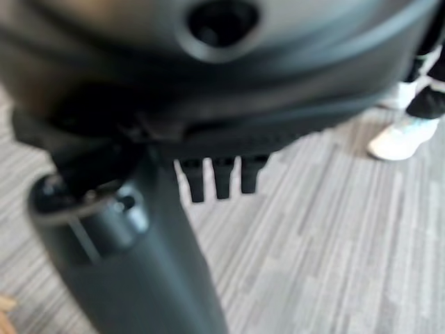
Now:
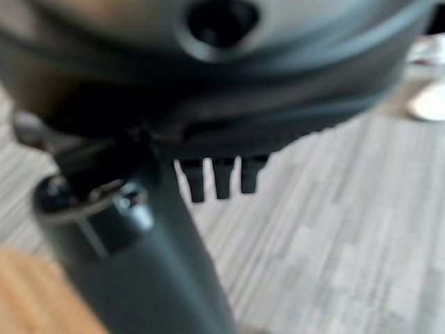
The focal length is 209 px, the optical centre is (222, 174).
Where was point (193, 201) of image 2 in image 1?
on the gripper
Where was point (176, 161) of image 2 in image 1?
on the gripper
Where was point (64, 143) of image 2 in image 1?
on the gripper
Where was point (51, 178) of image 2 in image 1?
on the gripper
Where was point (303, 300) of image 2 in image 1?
out of view
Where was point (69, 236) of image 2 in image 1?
on the gripper
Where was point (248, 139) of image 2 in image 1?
on the gripper
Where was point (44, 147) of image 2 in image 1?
on the gripper
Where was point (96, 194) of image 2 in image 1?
on the gripper
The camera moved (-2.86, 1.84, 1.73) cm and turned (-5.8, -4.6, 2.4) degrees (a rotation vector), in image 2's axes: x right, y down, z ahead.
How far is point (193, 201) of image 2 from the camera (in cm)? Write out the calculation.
Match in image 1: it moves with the camera, so can't triangulate
Depth by eye: about 12.1 cm
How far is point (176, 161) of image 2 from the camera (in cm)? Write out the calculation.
Match in image 1: it moves with the camera, so can't triangulate
Depth by eye: about 7.7 cm
